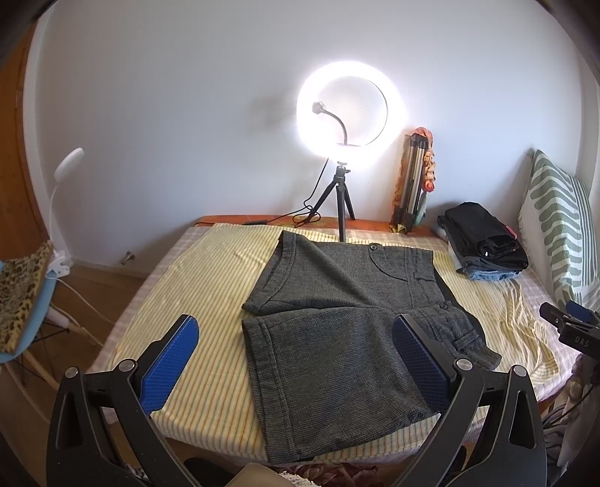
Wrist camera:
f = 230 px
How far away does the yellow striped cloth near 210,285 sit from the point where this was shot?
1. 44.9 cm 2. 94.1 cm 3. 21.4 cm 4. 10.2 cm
1.
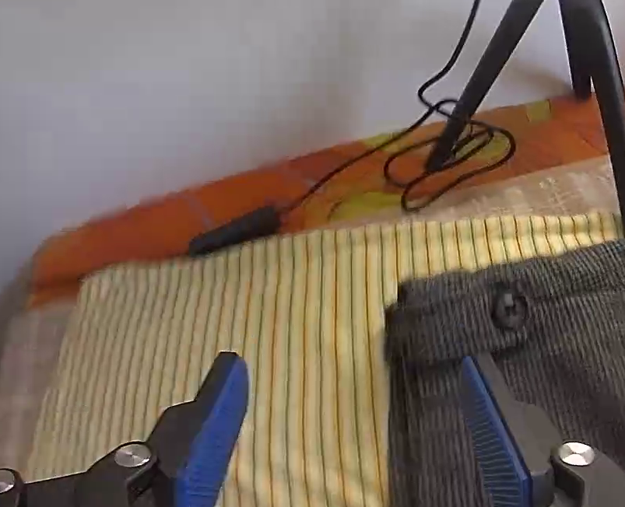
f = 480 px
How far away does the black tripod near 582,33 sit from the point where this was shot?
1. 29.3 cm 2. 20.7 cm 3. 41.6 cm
2.
